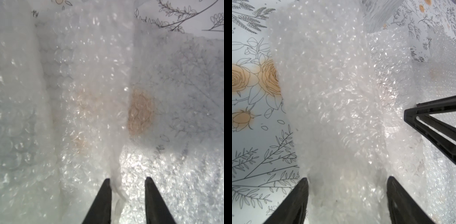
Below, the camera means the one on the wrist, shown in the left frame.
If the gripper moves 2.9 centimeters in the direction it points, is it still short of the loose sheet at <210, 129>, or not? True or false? true
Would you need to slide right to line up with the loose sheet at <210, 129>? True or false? true
